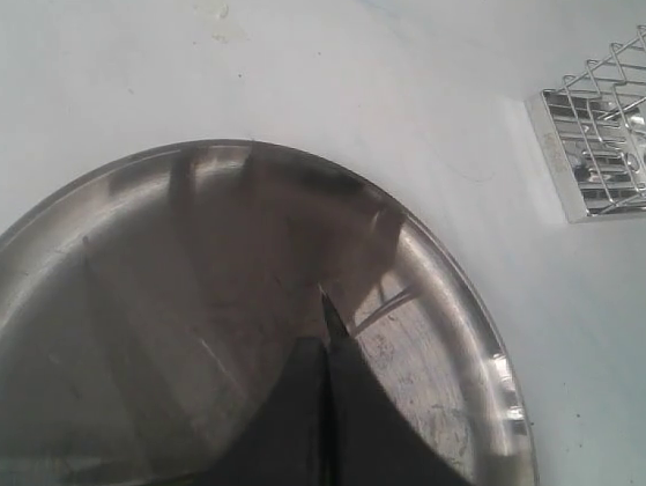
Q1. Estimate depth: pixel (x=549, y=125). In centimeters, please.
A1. 41.3 cm

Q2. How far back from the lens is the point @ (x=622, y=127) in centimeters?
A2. 49.0 cm

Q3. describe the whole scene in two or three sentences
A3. a large, shiny round metal plate sits on a pale, slightly marked surface and runs off the left and bottom of the view. a dark pointed gripper comes in from the bottom over the plate. at the upper right there's part of a metal item with a wire grid on top.

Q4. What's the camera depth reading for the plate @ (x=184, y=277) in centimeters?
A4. 22.4 cm

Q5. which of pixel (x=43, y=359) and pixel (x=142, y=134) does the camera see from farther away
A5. Pixel (x=142, y=134)

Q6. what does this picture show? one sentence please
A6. a dark gripper reaches over a big round metal plate on a white surface, with part of a wire rack-like metal item at the upper right.

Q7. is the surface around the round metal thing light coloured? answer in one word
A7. yes

